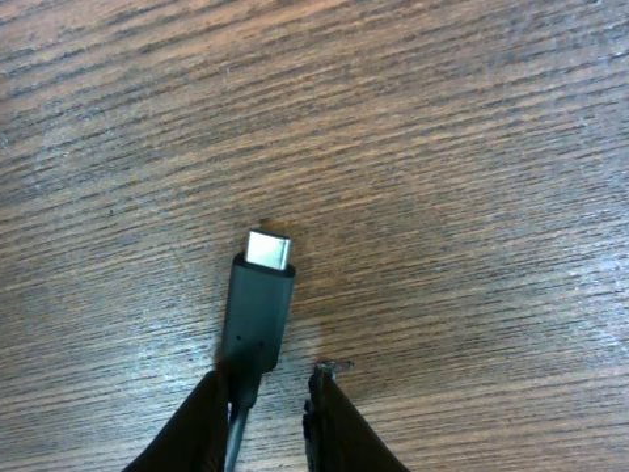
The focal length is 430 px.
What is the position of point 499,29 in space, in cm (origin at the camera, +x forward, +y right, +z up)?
(7.0, 2.9, 3.2)

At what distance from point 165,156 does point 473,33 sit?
5.6cm

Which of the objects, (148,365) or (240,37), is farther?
(148,365)

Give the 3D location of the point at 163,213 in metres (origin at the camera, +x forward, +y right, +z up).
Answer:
(0.079, -0.029, 0.004)

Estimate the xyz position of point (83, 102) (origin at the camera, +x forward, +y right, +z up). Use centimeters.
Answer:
(7.2, -4.2, 2.4)

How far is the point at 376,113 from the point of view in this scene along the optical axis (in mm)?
74

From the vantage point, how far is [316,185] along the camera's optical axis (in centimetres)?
7.8

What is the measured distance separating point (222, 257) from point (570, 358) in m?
0.074

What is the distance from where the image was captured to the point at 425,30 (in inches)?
2.73

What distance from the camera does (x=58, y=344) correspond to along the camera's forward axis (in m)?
0.090

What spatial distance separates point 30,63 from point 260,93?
41mm

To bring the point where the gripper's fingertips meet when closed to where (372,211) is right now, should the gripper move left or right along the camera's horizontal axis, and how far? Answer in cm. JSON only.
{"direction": "right", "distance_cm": 2.1}

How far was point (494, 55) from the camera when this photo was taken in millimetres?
71

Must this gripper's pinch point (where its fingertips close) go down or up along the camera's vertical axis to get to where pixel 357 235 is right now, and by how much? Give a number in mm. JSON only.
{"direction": "up", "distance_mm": 35}

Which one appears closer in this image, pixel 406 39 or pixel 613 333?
pixel 406 39

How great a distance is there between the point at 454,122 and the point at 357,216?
0.075ft

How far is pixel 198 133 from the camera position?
0.074m

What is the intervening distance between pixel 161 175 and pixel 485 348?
0.242 ft

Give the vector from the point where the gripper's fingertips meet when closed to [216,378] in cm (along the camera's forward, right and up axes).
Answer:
(-1.0, -0.9, 0.6)

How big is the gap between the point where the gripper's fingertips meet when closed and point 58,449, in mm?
59

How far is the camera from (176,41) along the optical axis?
69mm

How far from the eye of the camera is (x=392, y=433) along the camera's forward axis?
0.100 m

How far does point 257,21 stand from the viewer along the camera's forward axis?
0.223 ft

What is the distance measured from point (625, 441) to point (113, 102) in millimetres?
128
